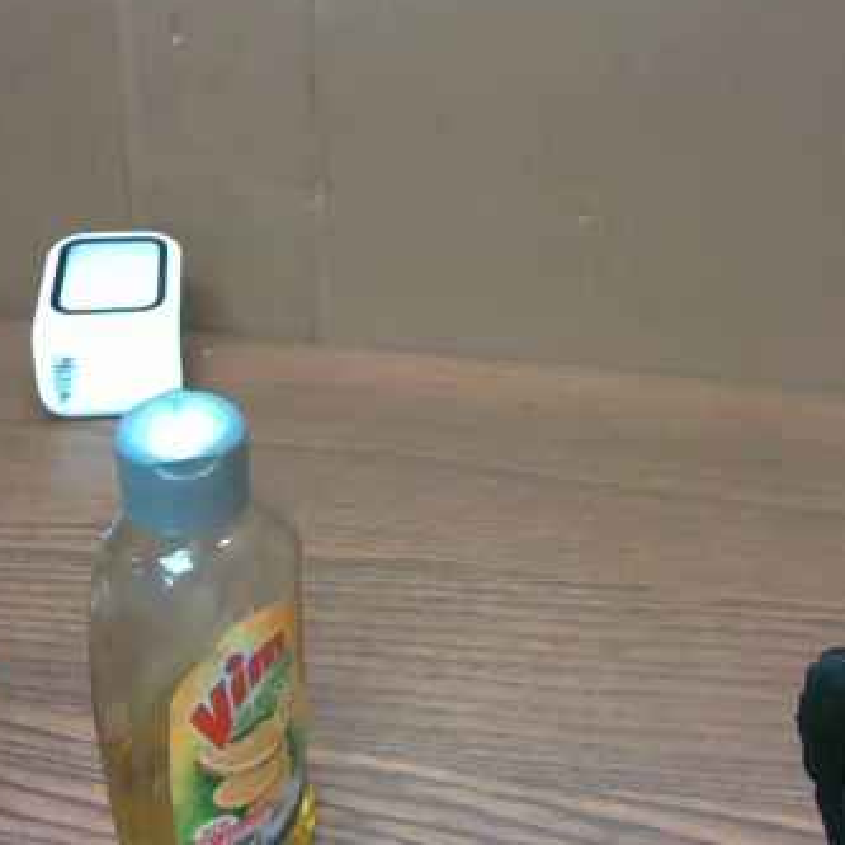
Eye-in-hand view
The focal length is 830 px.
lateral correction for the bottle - left
